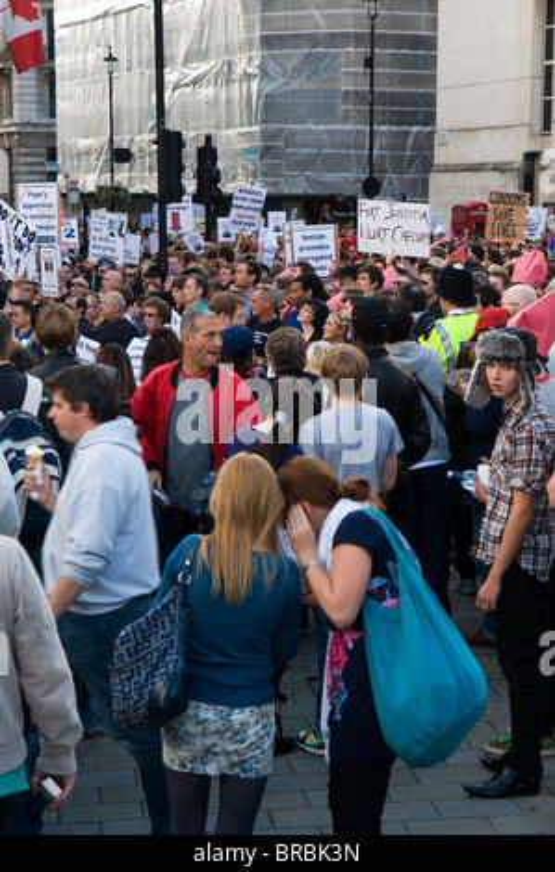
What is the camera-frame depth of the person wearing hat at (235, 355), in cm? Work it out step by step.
Edge pixels: (243, 325), (242, 378)
Physical size across the line of sight ≈ 27.4 cm
Size in the image = √((243 − 242)² + (378 − 325)²) = 53 px
Focal length ≈ 1380 px
Distance = focal length × physical size / size in the image = 1380 × 27.4 / 53 = 713.4 cm
